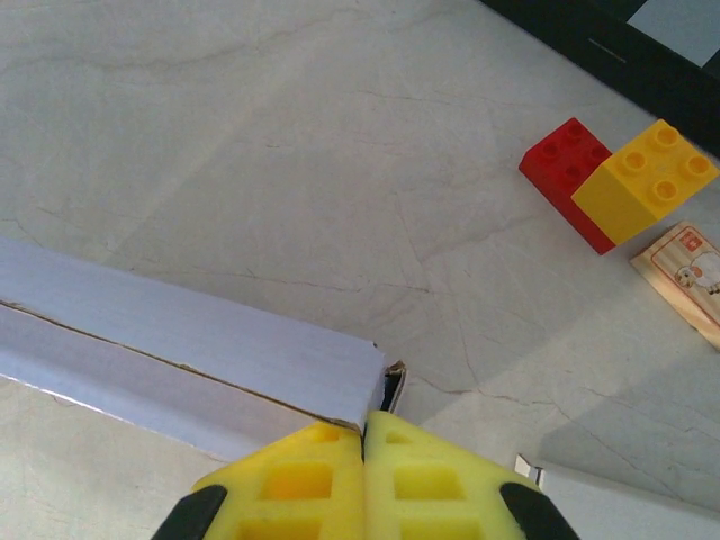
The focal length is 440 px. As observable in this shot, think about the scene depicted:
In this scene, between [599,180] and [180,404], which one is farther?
[599,180]

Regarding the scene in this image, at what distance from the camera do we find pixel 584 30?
22.8cm

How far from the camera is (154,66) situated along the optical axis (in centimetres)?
29.1

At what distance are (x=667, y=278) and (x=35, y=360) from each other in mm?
248

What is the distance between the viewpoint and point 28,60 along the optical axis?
1.009 ft

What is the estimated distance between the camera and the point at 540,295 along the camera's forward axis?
0.227 m

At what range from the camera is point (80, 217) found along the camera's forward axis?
27.4cm

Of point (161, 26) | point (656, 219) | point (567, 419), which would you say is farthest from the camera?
point (161, 26)

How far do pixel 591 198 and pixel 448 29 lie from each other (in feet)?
0.461

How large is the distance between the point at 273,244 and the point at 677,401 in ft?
0.717

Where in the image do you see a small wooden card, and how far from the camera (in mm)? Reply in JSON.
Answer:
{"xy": [686, 270], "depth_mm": 206}

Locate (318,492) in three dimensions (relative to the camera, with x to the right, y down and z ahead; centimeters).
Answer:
(-0.6, 3.6, 7.2)

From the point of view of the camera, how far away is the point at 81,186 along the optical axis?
0.916 ft

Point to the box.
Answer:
(191, 338)

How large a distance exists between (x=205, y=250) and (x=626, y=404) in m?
0.236

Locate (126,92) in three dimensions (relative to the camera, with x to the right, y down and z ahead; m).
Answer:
(-0.151, -0.118, 0.290)

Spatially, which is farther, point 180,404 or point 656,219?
point 656,219

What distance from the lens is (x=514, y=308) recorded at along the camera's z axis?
0.746ft

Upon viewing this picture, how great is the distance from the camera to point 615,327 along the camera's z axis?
0.717 ft
